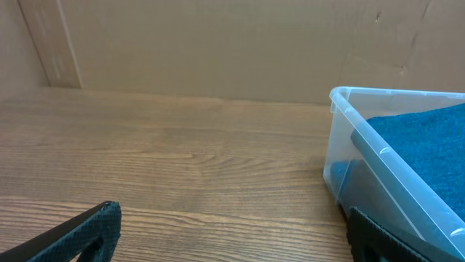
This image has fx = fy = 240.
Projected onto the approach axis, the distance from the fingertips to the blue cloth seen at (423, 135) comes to 14 centimetres.
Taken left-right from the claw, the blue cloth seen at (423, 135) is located 19 centimetres to the right.
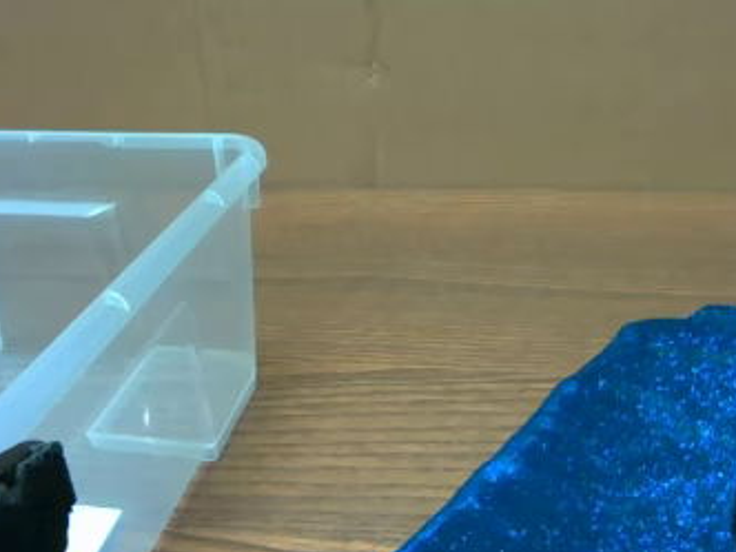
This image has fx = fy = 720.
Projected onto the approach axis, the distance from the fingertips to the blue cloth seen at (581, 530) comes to 13 centimetres.
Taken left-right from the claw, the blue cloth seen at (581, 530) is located 7 centimetres to the right.
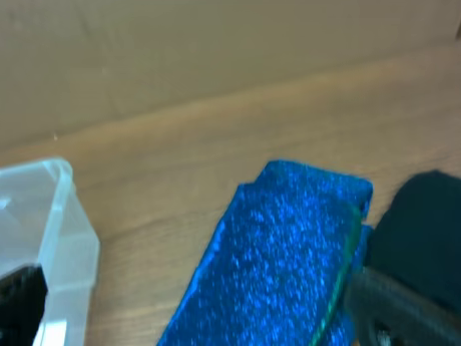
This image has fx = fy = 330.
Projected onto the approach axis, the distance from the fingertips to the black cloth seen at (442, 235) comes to 20 centimetres.
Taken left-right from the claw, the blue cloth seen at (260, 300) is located 6 centimetres to the right.
